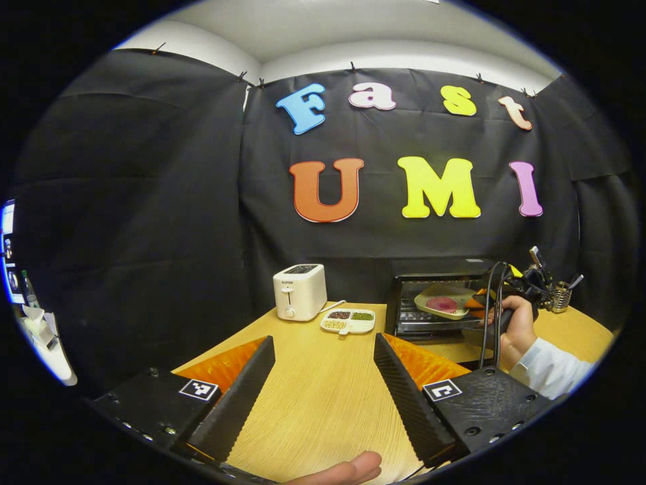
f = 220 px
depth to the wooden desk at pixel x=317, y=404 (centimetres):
24.9
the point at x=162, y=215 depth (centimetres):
56.0
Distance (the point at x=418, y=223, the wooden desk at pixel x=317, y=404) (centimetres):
73.9
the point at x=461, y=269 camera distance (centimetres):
42.8
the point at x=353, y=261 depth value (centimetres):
81.4
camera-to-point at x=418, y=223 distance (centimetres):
76.4
